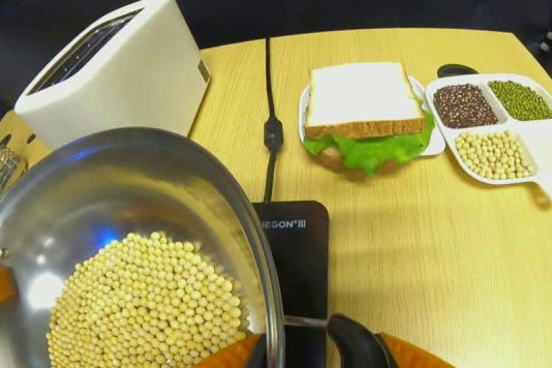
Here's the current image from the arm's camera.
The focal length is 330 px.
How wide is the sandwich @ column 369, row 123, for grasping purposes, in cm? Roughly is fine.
11 centimeters
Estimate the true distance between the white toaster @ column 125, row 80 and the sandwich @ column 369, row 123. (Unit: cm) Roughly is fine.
22 centimeters
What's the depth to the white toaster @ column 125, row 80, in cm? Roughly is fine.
24 centimeters
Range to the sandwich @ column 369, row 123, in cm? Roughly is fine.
27 centimeters
